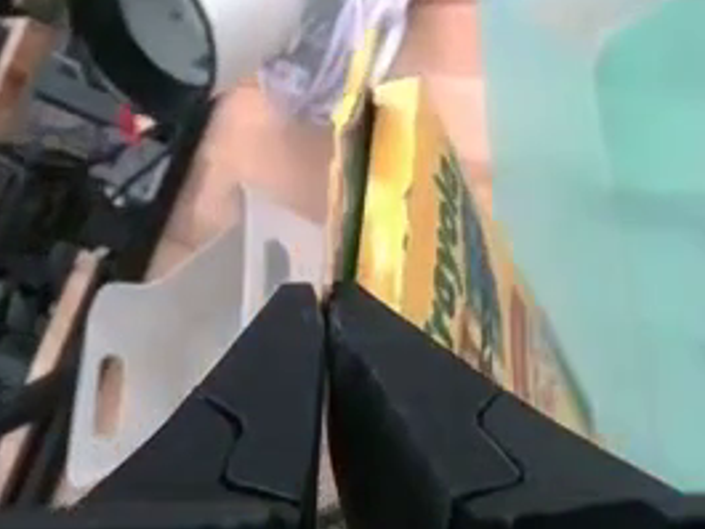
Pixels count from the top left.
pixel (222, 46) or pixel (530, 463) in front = pixel (530, 463)
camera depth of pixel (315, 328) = 9.3 cm
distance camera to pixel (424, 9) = 53.1 cm
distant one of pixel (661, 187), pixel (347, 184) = pixel (661, 187)
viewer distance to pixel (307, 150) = 58.6 cm
